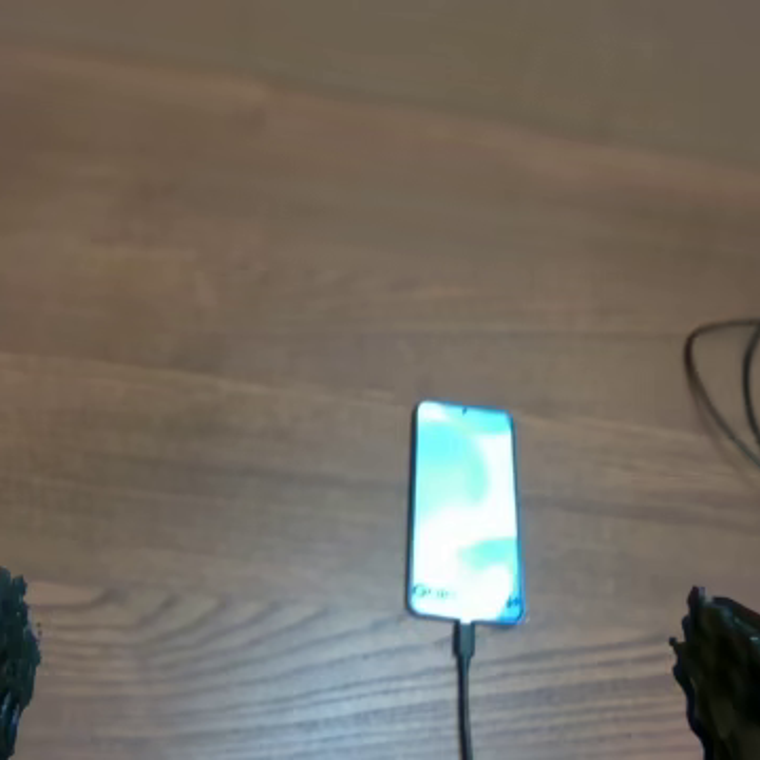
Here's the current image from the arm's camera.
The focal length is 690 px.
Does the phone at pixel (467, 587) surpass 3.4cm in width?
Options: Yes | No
Yes
